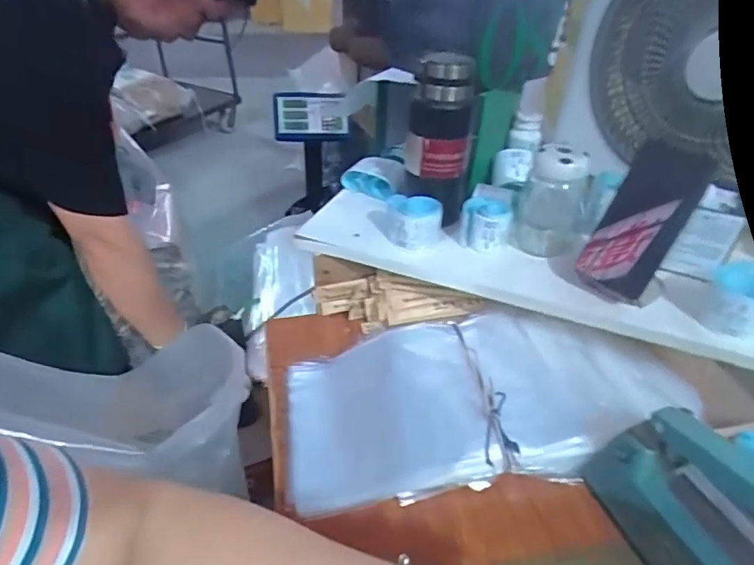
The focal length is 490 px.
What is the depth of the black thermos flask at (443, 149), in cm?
63.4
